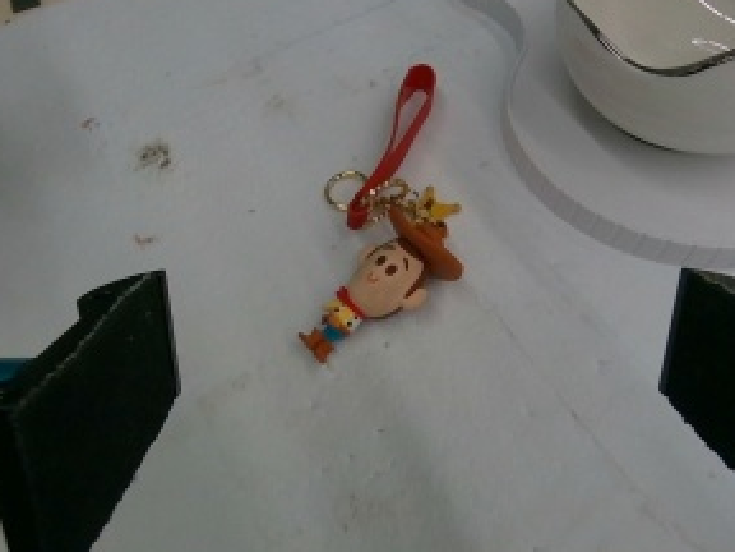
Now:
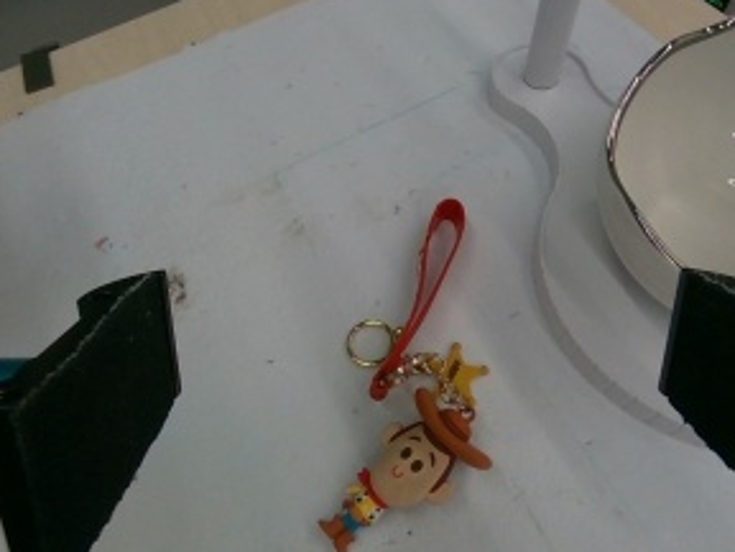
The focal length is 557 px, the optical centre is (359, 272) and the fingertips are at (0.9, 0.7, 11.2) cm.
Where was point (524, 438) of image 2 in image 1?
[495, 262]
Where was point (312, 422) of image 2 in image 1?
[292, 257]
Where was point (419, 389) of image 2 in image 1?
[393, 205]
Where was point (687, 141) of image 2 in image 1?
out of view
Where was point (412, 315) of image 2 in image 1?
[386, 153]
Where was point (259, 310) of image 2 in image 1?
[240, 170]
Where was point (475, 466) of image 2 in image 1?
[448, 277]
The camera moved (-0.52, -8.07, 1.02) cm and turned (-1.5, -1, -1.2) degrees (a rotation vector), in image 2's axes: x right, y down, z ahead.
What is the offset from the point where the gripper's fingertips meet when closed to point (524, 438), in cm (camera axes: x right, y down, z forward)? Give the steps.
Match in image 1: (495, 262)
Lens distortion: small
With the camera's turn undone = (495, 262) rotated by (1.5, 1, 1.2) degrees = (506, 250)
Disparity in y = 250 - 438 = -188 px
Pixels from centre = 250 - 272 = -22 px
Depth = (focal length * move down - pixels from centre * move ahead) / disparity = (557 * (-8.07) - (-22) * 1.02) / (-188) = (-4494.99 - (-22.44)) / (-188) = -4472.55 / (-188) = 23.8 cm
Right of the camera = (x - centre x) * depth / focal length = (524 - 359) * 23.8 / 557 = 7.1 cm
Down from the camera = (y - centre y) * depth / focal length = (438 - 272) * 23.8 / 557 = 7.1 cm
From the fingertips = (right, down, depth) - fingertips = (7.1, 7.1, 23.8) - (0.9, 0.7, 11.2) = (6.2, 6.4, 12.6) cm
Between the fingers? no
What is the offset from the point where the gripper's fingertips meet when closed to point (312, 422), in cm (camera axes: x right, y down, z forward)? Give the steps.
Match in image 1: (292, 257)
Lens distortion: small
With the camera's turn undone = (292, 257) rotated by (1.5, 1, 1.2) degrees = (302, 241)
Disparity in y = 241 - 422 = -181 px
Pixels from centre = 241 - 272 = -31 px
Depth = (focal length * move down - pixels from centre * move ahead) / disparity = (557 * (-8.07) - (-31) * 1.02) / (-181) = (-4494.99 - (-31.62)) / (-181) = -4463.37 / (-181) = 24.7 cm
Right of the camera = (x - centre x) * depth / focal length = (312 - 359) * 24.7 / 557 = -2.1 cm
Down from the camera = (y - centre y) * depth / focal length = (422 - 272) * 24.7 / 557 = 6.7 cm
From the fingertips = (right, down, depth) - fingertips = (-2.1, 6.7, 24.7) - (0.9, 0.7, 11.2) = (-3.0, 6.0, 13.5) cm
Between the fingers? no
